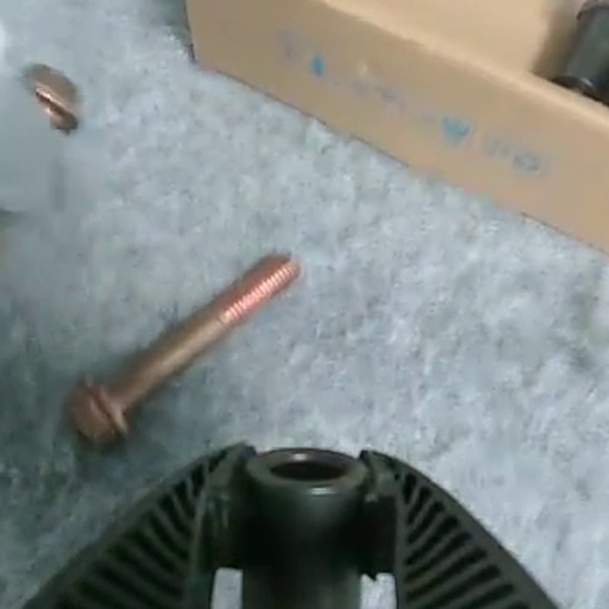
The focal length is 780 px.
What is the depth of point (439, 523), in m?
0.107
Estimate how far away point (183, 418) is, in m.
0.209
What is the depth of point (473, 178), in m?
0.240
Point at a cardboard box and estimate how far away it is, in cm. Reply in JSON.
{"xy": [413, 28], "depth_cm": 20.7}
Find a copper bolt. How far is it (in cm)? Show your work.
Position in the image: (102, 408)
Opposite edges: (78, 432), (270, 256)
Span in pixels = sqrt((270 - 78)^2 + (432 - 256)^2) = 260 px
Actual span: about 7.2 cm
Depth = focal length * actual span / span in pixels = 780 * 7.2 / 260 = 21.6 cm
